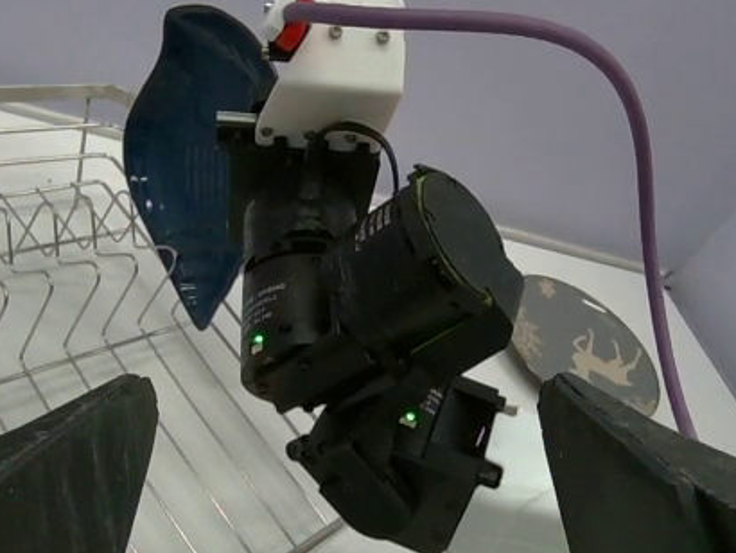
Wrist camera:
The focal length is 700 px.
Is the point at (354, 487) out past 47 centimetres from the camera? Answer: no
So is the point at (6, 354) further from the camera than 35 centimetres, would you say? Answer: yes
I'd like the distance from the camera to the point at (408, 241). Use centimeters. Answer: 25.3
Quick check: how far is the point at (96, 340) from the point at (408, 241)? Use centimeters. Answer: 35.4
I'd like the distance from the camera to the point at (297, 207). Use centimeters. Answer: 32.1
Range to the point at (96, 340)? Use centimeters. Answer: 52.5
What's the camera's distance to the point at (525, 85)? Use centimeters. Answer: 80.9
Need depth of the point at (38, 201) from the camera. Use centimeters. Answer: 60.1
